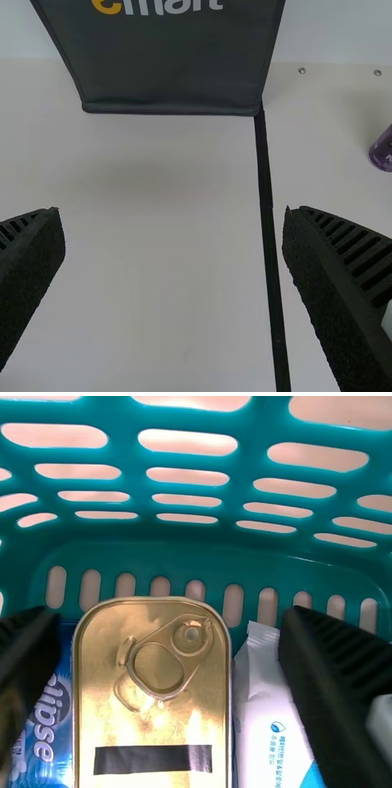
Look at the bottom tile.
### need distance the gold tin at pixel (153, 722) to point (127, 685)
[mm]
Approximately 17 mm.

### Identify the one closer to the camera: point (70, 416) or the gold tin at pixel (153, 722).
The closer one is point (70, 416).

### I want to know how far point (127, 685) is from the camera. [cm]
It's 11.6 cm away.

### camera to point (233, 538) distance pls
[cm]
15.4 cm from the camera.

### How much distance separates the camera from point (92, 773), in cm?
Point (92, 773) sits about 11.5 cm away.

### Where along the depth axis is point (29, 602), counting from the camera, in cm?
It's roughly 15.9 cm from the lens.

